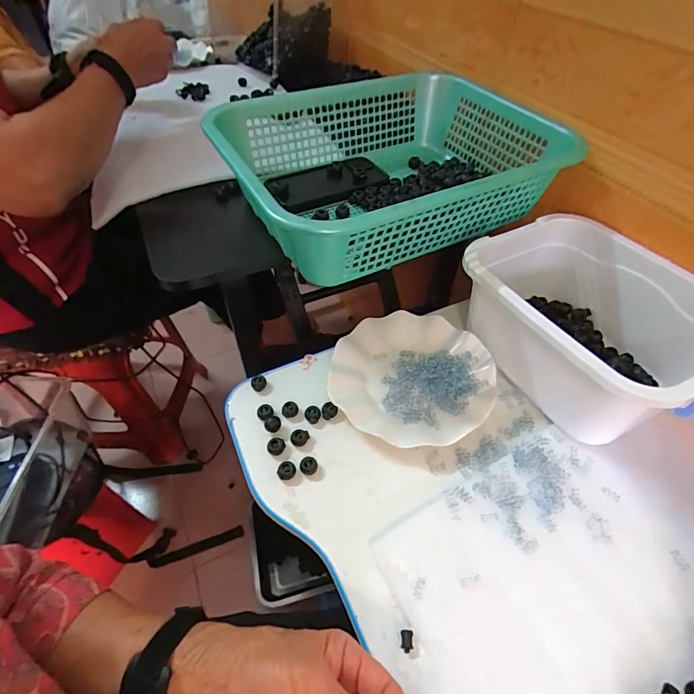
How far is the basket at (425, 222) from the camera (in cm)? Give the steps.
Endpoints: (263, 225), (570, 129)
Physical size ≈ 40.3 cm
Size in pixels = √((570 - 263)² + (225 - 129)²) = 322 px
Focal length ≈ 390 px
Distance = focal length × physical size / size in pixels = 390 × 40.3 / 322 = 48.8 cm
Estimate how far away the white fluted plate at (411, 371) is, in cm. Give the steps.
Endpoints: (327, 379), (496, 379)
Physical size ≈ 20.0 cm
Size in pixels = 496 - 327 = 169 px
Distance = focal length × physical size / size in pixels = 390 × 20.0 / 169 = 46.2 cm
